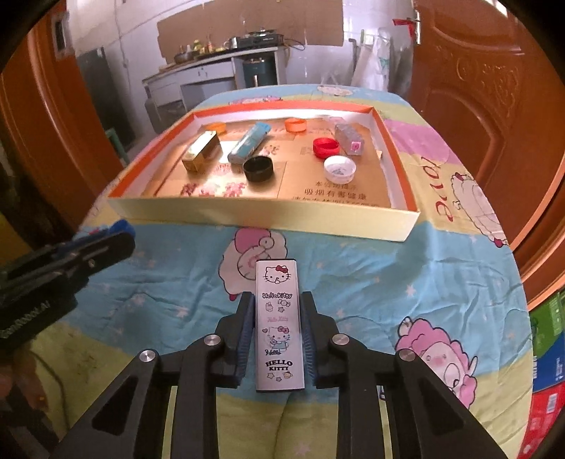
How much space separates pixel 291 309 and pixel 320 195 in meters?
0.112

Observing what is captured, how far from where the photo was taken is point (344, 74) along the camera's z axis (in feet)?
4.771

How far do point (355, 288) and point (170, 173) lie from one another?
248 millimetres

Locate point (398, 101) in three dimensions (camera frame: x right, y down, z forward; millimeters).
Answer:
(293, -341, 390)

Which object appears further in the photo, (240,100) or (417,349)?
(240,100)

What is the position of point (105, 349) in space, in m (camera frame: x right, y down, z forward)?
(-0.140, 0.087, 0.119)

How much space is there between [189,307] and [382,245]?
0.148 metres

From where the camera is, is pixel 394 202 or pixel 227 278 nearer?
pixel 227 278

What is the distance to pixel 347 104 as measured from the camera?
0.263 m

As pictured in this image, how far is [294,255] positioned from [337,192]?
76 millimetres

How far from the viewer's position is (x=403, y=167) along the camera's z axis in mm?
159

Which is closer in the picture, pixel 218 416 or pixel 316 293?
pixel 218 416

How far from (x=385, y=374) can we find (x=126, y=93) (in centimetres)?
311.0

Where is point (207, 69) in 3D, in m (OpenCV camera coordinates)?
(-0.541, -1.309, 1.203)

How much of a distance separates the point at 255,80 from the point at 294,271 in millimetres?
1785

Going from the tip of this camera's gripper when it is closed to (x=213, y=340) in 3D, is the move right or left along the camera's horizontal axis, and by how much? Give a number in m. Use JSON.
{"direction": "left", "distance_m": 0.027}

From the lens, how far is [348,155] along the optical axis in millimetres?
222

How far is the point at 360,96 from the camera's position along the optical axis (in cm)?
39.9

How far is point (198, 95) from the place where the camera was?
1578mm

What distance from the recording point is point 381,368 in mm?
65

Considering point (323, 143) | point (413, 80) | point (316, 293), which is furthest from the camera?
point (413, 80)

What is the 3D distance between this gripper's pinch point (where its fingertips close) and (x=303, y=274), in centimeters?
2.7

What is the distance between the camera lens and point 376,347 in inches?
4.35

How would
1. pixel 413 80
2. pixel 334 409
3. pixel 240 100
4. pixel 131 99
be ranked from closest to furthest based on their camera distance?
1. pixel 334 409
2. pixel 240 100
3. pixel 413 80
4. pixel 131 99

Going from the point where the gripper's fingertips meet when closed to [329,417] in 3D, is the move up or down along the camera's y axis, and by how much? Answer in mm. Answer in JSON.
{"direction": "down", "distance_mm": 61}

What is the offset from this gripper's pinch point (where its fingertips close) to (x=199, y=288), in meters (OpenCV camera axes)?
(-0.057, -0.003, 0.017)

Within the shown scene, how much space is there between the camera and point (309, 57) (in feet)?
4.518
